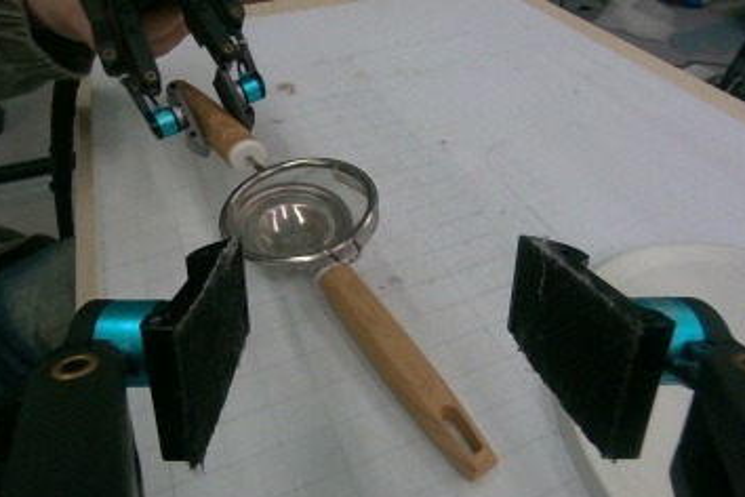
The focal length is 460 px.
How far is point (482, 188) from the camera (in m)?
0.321
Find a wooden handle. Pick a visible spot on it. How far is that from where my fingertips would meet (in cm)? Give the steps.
Where the fingertips would meet: at (369, 278), depth ≈ 11.2 cm
Wooden handle: at (409, 373), depth ≈ 20.8 cm
Ahead = object depth − fingertip depth = 20.8 − 11.2 = 9.6 cm
Right of the fingertips ≈ 2.6 cm
Down from the fingertips ≈ 4.9 cm
Distance = √(ahead² + right² + down²) = √(9.6² + 2.6² + 4.9²) = 11.1 cm
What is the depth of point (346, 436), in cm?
20.6
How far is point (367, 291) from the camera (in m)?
0.238
